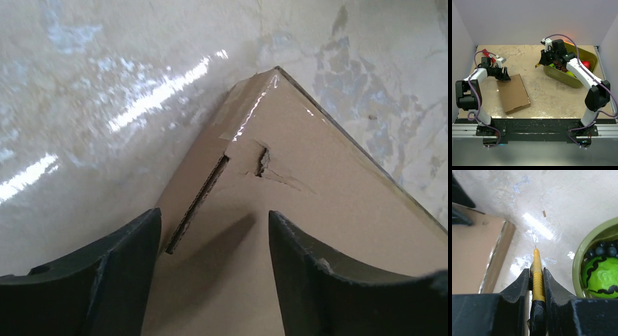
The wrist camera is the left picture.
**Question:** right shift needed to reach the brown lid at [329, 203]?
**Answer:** yes

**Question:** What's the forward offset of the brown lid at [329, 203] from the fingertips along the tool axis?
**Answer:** 0.023m

